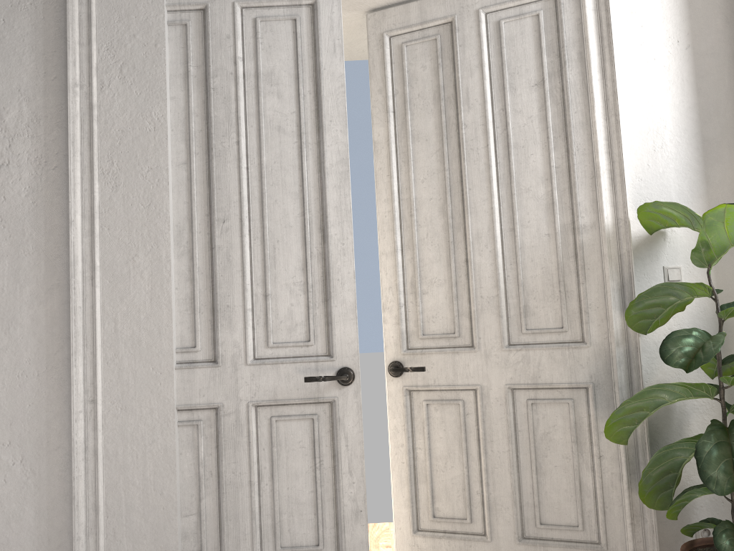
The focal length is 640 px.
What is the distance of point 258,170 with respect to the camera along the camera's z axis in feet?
9.22

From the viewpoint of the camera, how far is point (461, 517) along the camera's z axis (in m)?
2.94

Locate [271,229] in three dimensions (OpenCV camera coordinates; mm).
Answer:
(-420, -224, 2788)

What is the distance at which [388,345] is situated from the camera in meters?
3.11

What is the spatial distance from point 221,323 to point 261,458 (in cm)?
60

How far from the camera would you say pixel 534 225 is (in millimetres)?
2893

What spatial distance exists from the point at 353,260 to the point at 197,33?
1.25m

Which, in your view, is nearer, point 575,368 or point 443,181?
point 575,368

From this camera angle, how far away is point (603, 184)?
9.05 feet

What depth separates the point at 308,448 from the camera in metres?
2.71

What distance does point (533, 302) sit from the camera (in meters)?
2.87

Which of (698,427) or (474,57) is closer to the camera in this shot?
(698,427)

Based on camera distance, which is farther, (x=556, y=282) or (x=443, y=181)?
(x=443, y=181)

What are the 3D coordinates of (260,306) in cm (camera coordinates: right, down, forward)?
(-46, 11, 276)

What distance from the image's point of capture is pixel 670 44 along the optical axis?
2.82 metres

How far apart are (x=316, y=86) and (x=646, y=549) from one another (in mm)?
2419

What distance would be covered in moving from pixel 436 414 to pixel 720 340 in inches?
51.2

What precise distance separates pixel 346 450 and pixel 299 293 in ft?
2.29

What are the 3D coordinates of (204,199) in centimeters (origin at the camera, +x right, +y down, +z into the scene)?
(-71, -36, 280)

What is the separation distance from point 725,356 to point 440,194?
1432 millimetres

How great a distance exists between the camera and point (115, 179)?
2.76m
